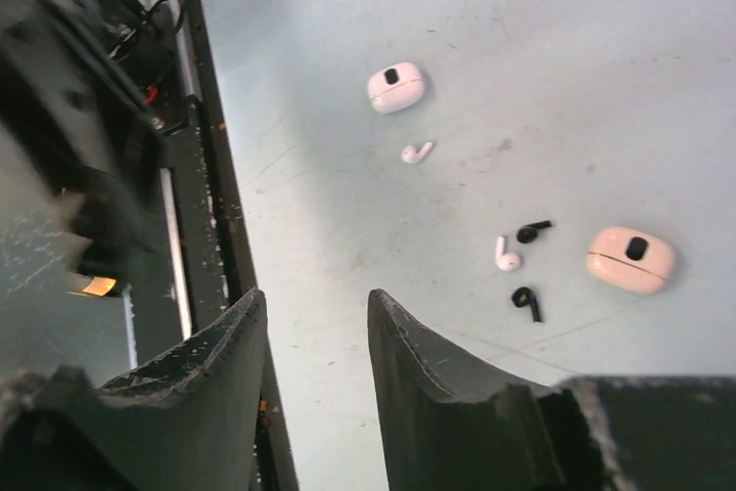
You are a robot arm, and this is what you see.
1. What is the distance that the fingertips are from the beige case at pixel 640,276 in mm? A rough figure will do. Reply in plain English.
Distance from the fingertips to the beige case: 292 millimetres.
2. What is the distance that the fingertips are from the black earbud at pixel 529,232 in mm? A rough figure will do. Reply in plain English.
Distance from the fingertips to the black earbud at pixel 529,232: 279 millimetres.
